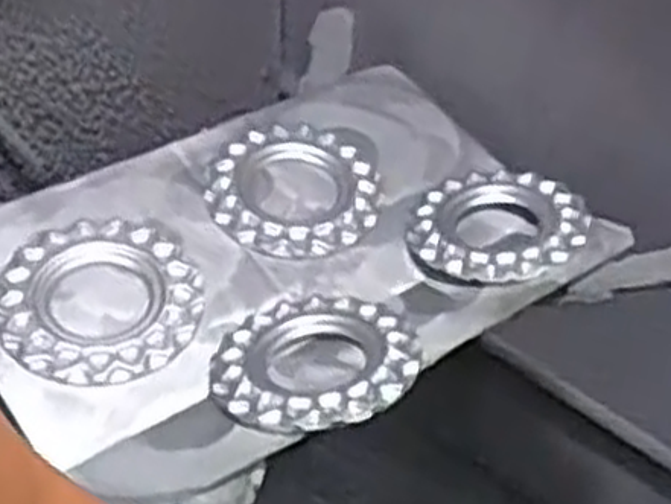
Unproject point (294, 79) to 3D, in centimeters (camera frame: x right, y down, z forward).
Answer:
(-5.6, -23.6, 151.9)

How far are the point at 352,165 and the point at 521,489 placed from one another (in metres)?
0.712

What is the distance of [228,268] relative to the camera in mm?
1004

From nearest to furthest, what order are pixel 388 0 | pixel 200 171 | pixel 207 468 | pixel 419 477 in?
pixel 207 468 → pixel 200 171 → pixel 388 0 → pixel 419 477

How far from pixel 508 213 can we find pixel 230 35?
64.3 centimetres

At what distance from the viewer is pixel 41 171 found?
128.7 cm

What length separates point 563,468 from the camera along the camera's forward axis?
5.010 ft

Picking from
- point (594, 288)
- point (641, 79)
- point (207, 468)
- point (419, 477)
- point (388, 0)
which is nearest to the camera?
point (207, 468)

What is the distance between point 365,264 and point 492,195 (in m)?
0.150

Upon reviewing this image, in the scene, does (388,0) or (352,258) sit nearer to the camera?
(352,258)

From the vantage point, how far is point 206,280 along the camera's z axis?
98.3 centimetres

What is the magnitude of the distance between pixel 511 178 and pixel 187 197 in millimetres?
312

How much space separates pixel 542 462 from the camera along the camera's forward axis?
1.548 metres

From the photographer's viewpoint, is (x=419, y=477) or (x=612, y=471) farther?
(x=419, y=477)

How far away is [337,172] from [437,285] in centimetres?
17.2

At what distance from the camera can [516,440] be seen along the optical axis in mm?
1559

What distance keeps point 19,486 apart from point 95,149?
0.980 m

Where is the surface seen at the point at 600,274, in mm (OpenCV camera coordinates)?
(229, 20, 946)

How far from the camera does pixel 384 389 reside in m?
0.849

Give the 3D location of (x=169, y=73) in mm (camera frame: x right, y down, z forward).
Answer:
(-213, -230, 1442)

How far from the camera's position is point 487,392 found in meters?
1.532

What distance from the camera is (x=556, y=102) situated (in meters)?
1.372

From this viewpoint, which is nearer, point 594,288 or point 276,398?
point 276,398
